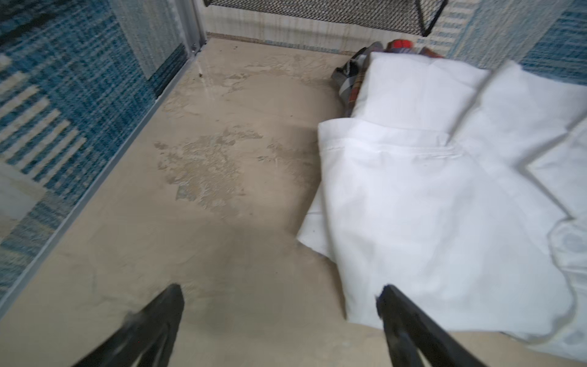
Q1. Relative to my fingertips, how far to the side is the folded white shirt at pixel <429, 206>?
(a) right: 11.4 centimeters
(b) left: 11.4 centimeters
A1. (a)

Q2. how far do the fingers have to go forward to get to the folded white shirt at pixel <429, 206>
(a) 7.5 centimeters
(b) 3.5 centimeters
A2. (a)

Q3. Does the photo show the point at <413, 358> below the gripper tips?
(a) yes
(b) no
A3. (a)

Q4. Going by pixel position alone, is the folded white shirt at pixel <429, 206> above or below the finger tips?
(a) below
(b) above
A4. (b)

